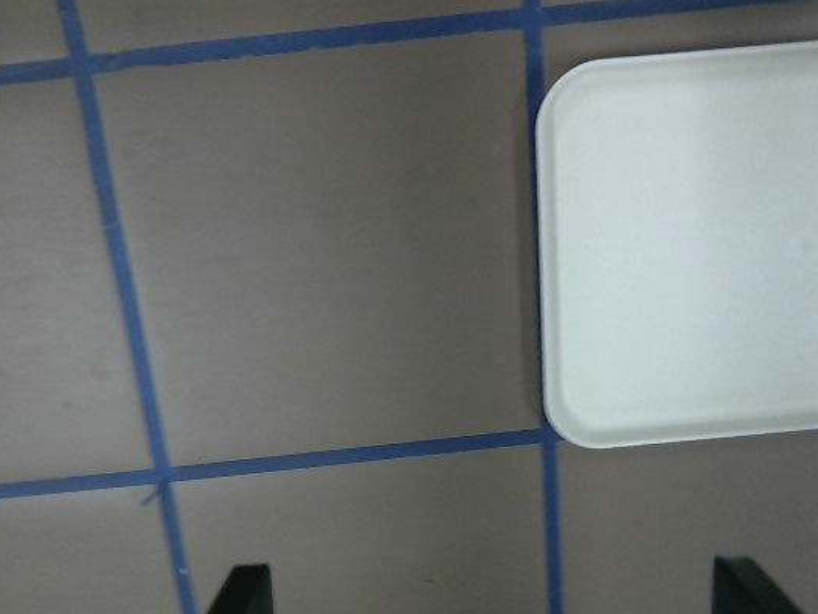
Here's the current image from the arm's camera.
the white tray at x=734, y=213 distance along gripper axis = 10.4 inches
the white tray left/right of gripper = Right
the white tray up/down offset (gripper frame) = Up: 3.4 inches
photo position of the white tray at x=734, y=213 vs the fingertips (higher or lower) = Higher
